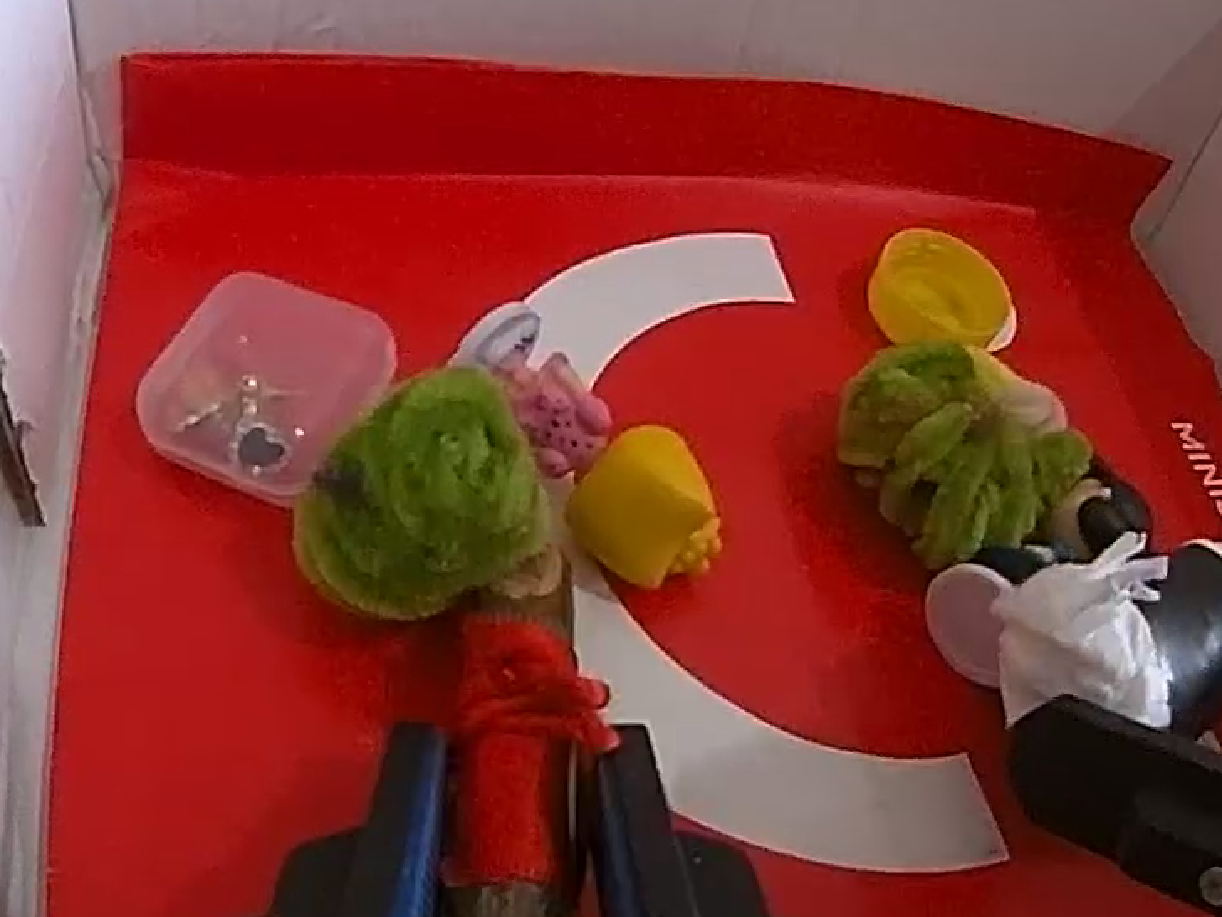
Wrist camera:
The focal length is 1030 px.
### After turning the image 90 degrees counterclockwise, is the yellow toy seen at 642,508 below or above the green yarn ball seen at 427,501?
above

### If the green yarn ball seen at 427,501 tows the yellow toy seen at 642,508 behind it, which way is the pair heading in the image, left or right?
left

